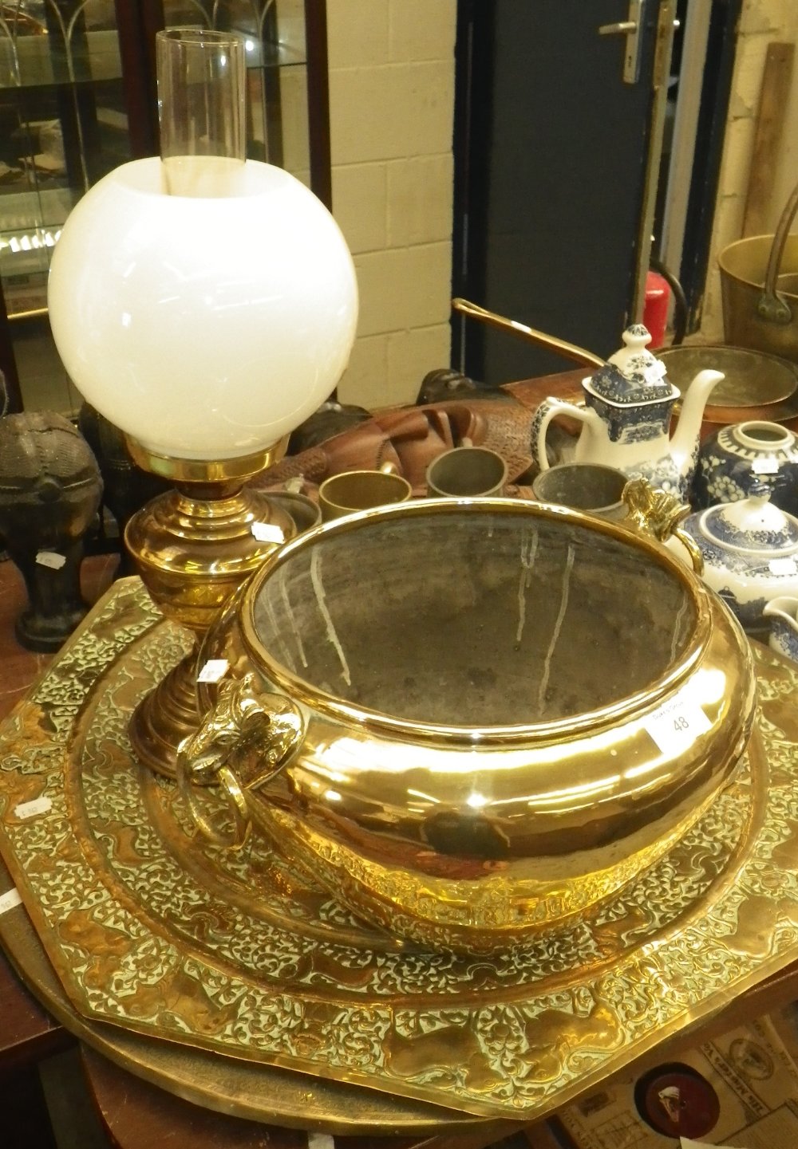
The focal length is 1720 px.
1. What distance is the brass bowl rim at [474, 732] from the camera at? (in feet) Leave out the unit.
3.9
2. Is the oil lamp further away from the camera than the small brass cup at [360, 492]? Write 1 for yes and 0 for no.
0
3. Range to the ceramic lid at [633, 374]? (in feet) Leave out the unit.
5.8
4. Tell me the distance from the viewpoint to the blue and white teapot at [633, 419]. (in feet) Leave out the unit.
5.8
